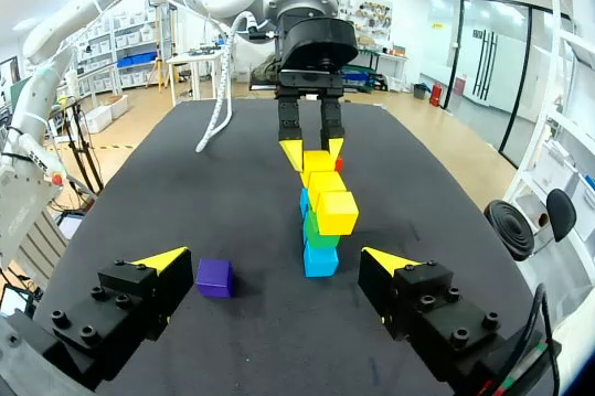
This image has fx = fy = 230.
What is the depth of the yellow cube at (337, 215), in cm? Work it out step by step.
Real size ≈ 3.9 cm
Endpoints: (337, 191), (337, 234)
Apparent size = 234 − 191 = 43 px
Distance from the camera = focal length × real size / apparent size = 230 × 3.9 / 43 = 20.9 cm
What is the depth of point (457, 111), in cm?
334.1
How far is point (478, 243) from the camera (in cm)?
25.5
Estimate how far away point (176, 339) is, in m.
0.157
